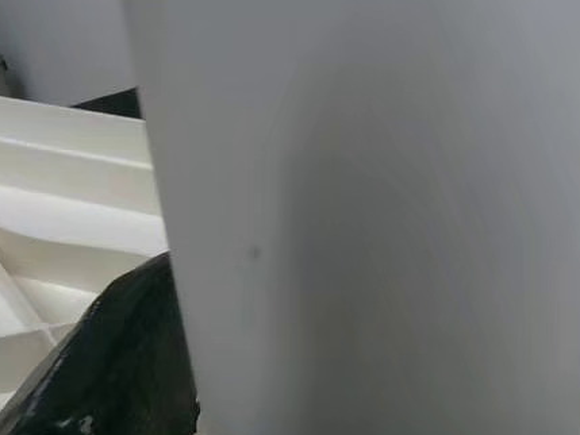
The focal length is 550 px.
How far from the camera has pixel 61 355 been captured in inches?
2.60

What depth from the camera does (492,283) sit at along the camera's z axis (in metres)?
0.053

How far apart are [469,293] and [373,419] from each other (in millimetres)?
16

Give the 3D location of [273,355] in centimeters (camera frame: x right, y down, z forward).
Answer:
(-0.2, 1.4, 5.7)

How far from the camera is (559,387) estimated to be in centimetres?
5.8

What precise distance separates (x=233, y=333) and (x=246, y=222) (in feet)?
0.039

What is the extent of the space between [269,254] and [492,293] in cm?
2.2

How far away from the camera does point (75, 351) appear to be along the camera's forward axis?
65 millimetres

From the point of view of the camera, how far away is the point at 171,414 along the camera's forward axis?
72mm

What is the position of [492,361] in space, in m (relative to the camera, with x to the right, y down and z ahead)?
(0.021, 0.015, 0.054)

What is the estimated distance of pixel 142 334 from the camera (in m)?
0.068

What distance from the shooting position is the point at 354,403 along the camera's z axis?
0.182 ft

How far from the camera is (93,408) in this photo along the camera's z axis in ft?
0.198

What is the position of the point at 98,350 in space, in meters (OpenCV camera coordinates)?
(-0.021, 0.015, 0.064)

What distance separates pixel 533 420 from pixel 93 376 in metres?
0.048

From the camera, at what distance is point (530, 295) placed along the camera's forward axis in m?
0.054
